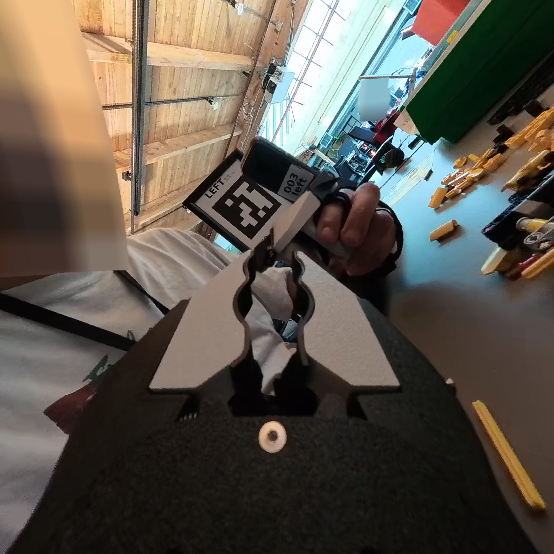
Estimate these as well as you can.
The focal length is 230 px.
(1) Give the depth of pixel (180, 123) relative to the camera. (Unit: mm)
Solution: 3855 mm
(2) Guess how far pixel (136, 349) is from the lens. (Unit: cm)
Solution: 7.3 cm
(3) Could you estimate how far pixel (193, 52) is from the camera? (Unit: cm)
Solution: 307.6 cm
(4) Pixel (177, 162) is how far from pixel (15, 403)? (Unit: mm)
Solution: 4940 mm
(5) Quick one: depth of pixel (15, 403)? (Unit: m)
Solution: 0.210 m
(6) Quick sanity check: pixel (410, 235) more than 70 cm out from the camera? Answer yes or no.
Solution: No
